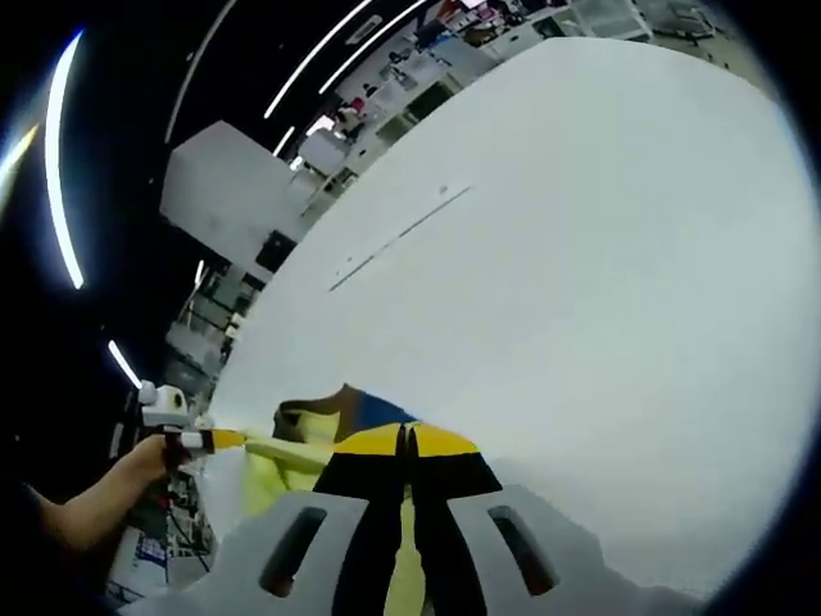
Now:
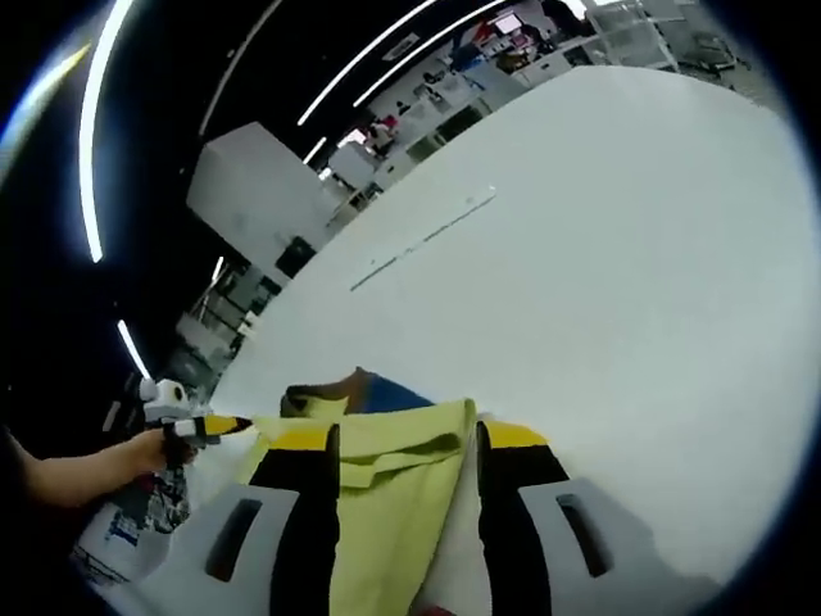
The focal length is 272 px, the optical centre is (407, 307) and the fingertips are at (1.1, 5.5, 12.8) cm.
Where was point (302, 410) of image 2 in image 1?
[295, 425]
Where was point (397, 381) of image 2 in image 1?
[382, 397]
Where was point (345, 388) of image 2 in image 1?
[335, 403]
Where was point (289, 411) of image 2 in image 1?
[283, 426]
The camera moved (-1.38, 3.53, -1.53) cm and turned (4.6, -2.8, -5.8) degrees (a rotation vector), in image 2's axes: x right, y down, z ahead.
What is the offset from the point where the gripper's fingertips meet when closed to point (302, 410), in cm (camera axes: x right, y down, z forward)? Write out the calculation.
Same point in image 1: (295, 425)
Lens distortion: too large to triangulate
Depth: about 28.6 cm
Right of the camera: about -12.3 cm
Down from the camera: about 12.1 cm
From the fingertips = (right, down, depth) - fingertips = (-12.3, 12.1, 28.6) - (1.1, 5.5, 12.8) = (-13.4, 6.6, 15.8) cm
Between the fingers? no
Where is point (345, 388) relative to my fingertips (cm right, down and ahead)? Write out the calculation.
Same point in image 1: (335, 403)
Lens distortion: too large to triangulate
Depth: about 26.2 cm
Right of the camera: about -6.2 cm
Down from the camera: about 8.2 cm
From the fingertips = (right, down, depth) - fingertips = (-6.2, 8.2, 26.2) - (1.1, 5.5, 12.8) = (-7.3, 2.7, 13.4) cm
Between the fingers? no
